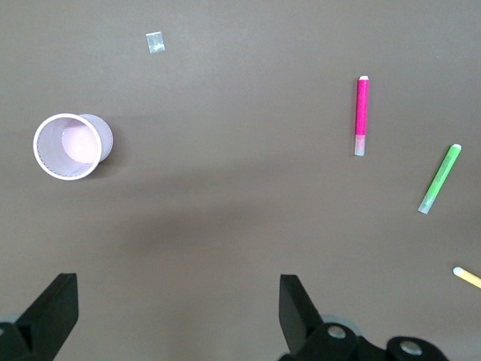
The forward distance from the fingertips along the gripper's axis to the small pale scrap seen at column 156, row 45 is 384 mm.
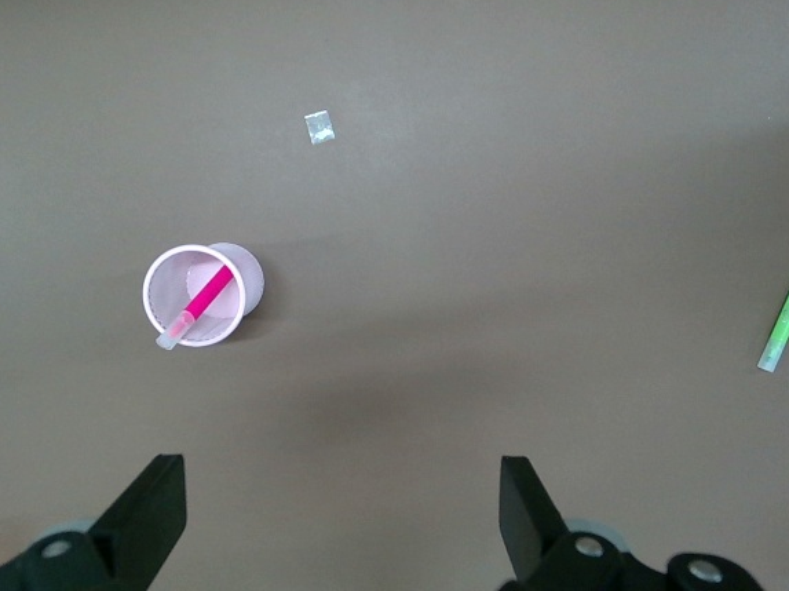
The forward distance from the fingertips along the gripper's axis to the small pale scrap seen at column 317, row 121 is 391 mm.
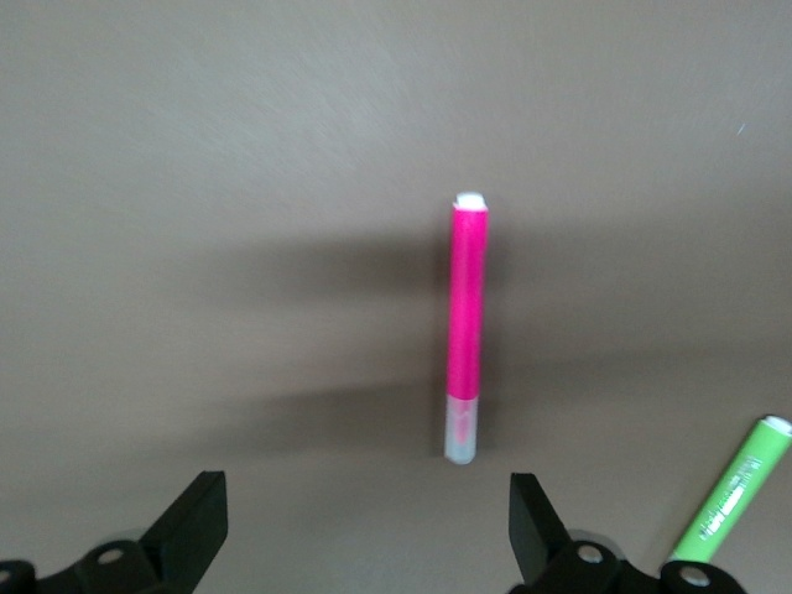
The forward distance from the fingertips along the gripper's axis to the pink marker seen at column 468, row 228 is 57 mm.
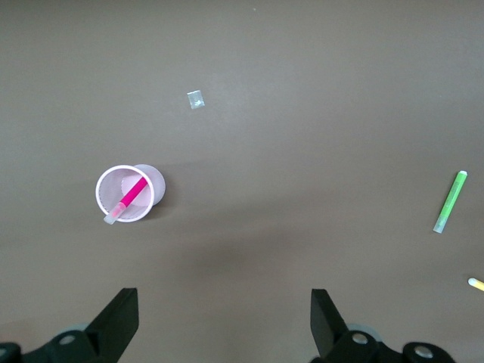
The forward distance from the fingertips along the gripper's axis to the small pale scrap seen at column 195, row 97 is 382 mm.
